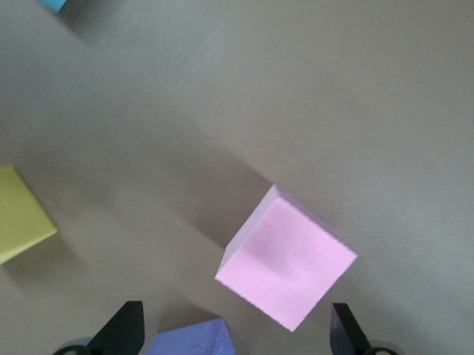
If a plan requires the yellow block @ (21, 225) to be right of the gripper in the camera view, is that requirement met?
no
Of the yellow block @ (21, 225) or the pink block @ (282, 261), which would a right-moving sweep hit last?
the pink block
